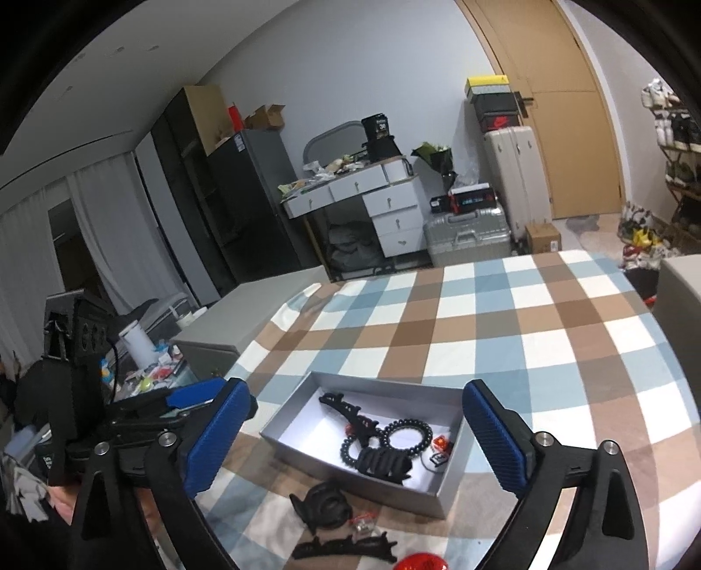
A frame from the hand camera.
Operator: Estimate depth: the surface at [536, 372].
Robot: 24.6 centimetres.
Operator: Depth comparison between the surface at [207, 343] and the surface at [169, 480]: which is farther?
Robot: The surface at [207, 343].
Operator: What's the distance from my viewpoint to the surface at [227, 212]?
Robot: 218.5 centimetres.
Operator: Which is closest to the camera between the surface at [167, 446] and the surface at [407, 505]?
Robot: The surface at [167, 446].
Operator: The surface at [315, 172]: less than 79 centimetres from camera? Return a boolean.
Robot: False
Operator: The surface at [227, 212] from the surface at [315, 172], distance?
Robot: 96.9 centimetres.
